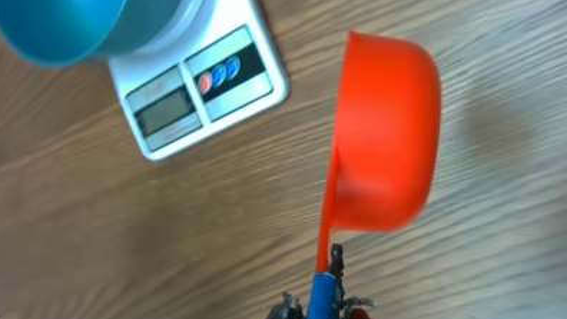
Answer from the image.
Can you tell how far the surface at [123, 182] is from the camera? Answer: 46.4 cm.
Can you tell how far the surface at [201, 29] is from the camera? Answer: 37.3 cm.
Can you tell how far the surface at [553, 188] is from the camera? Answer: 27.2 cm.
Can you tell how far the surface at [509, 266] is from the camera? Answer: 28.9 cm.
